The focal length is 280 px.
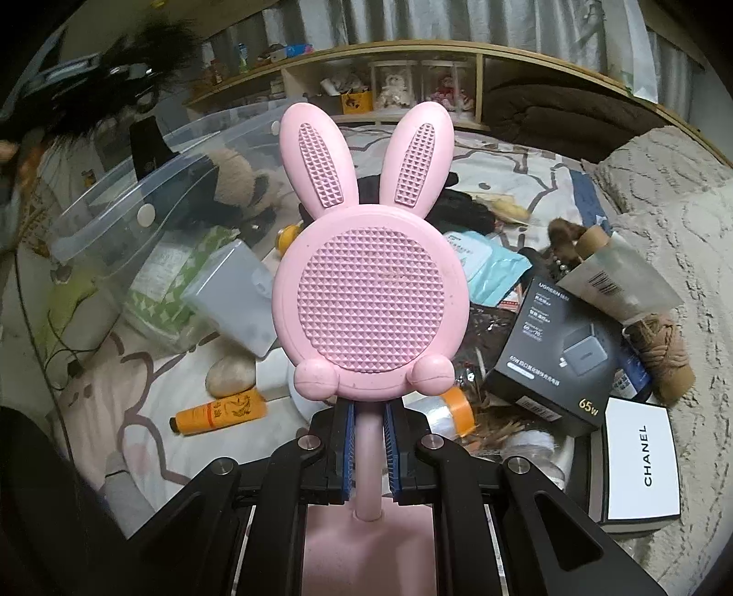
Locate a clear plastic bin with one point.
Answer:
[151,184]

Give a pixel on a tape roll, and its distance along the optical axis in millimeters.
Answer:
(449, 413), 193 millimeters

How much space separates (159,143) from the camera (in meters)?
0.226

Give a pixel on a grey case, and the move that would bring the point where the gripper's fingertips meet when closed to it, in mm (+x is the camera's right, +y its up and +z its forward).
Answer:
(234, 298), offset (-119, 52, 100)

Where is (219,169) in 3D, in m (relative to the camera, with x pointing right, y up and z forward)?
(-0.160, 0.156, 0.242)

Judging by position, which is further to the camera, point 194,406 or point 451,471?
point 194,406

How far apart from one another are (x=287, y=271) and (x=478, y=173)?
1.821 ft

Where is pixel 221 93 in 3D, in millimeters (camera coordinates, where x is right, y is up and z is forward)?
(-736, 1112, 942)

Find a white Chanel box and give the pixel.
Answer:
[642,463]

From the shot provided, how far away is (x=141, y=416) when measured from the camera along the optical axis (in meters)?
0.238

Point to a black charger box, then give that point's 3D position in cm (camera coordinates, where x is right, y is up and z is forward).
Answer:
(559, 349), at (13.8, -2.4, 17.1)

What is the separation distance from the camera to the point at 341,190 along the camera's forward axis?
0.089 metres

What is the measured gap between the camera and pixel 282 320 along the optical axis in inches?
3.44

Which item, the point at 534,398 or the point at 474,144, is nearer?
the point at 534,398

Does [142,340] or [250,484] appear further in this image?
[142,340]

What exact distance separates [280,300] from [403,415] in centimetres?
5.4

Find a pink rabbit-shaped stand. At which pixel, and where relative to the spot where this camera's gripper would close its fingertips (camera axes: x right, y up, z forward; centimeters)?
[369, 284], offset (-0.1, 4.6, -4.2)

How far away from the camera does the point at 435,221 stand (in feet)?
1.139

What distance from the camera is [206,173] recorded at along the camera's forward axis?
0.225 m

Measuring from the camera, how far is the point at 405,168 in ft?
0.293

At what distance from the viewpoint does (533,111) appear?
50.8 cm

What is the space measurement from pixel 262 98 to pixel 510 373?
1.349 m

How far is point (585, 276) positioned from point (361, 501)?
0.216m
